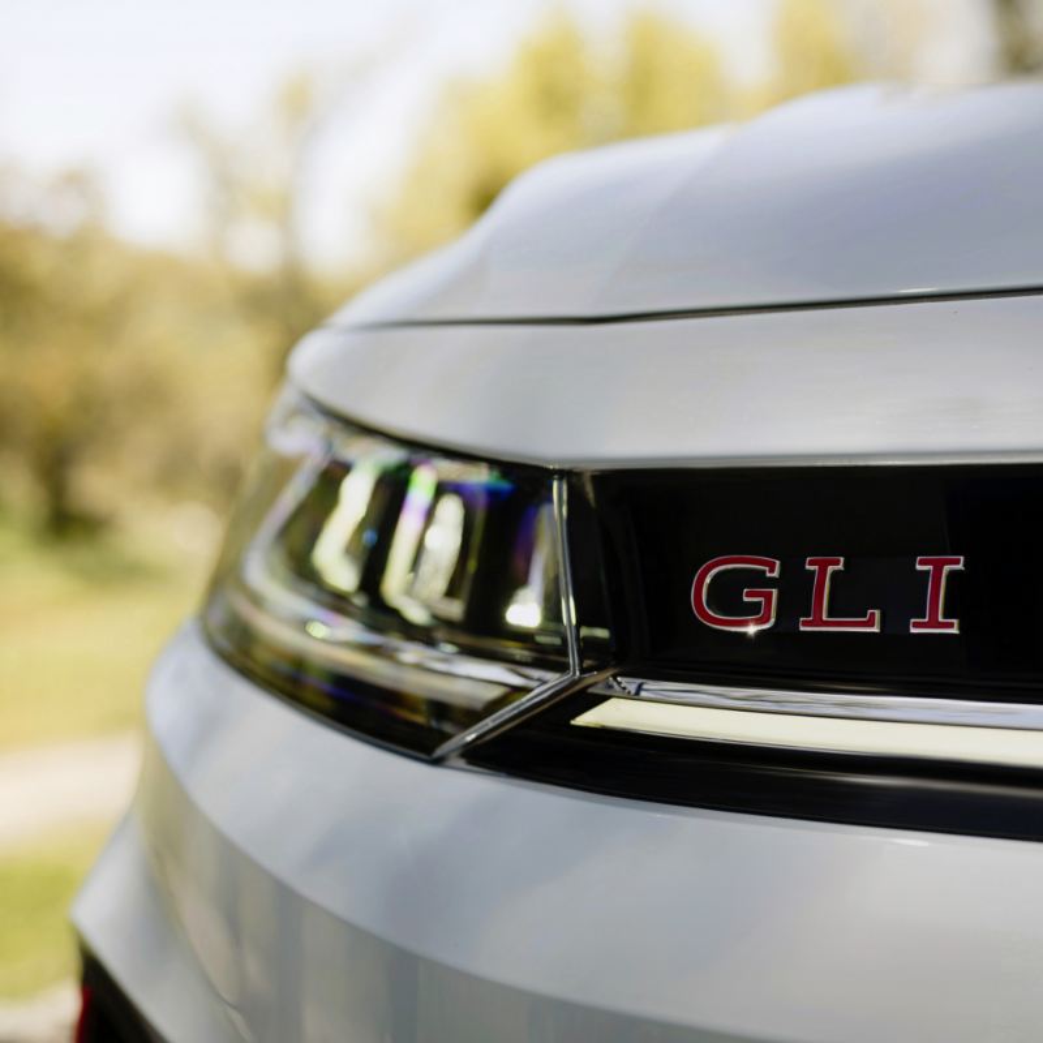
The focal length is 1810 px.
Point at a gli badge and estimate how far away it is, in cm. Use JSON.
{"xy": [818, 596], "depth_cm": 92.4}
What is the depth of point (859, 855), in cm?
86.3
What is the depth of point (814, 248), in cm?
98.5
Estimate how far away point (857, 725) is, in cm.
91.0
